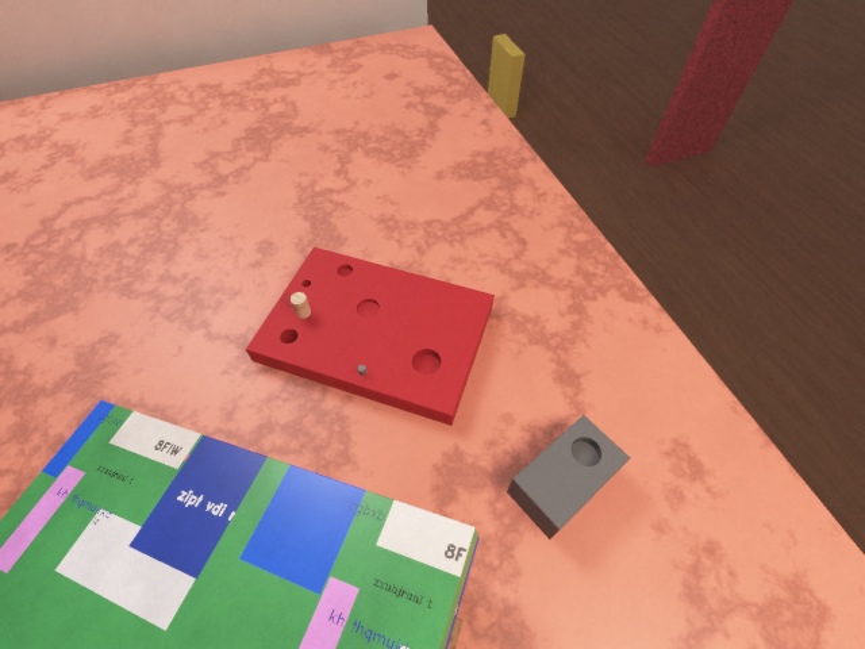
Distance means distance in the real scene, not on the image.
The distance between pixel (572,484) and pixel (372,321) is 17.6 cm.
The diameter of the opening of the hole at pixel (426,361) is 2.1 cm.
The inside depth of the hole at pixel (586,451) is 0.8 cm.
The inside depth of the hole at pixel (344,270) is 0.5 cm.
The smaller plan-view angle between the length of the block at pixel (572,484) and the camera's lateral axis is 40 degrees.
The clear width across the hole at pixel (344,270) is 1.3 cm.
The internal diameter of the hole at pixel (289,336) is 1.3 cm.
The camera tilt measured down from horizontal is 55 degrees.
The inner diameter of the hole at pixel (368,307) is 1.7 cm.
